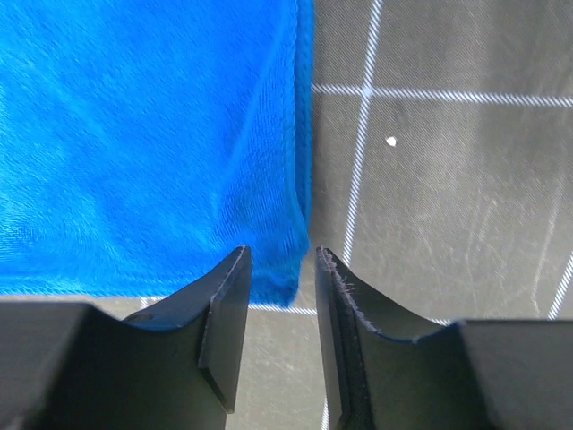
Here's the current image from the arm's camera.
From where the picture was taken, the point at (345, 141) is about fifteen centimetres away.
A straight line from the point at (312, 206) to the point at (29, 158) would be thirteen centimetres long.
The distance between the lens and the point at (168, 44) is fourteen centimetres.
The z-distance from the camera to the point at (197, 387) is seven centimetres.
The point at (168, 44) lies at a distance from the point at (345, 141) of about eight centimetres.
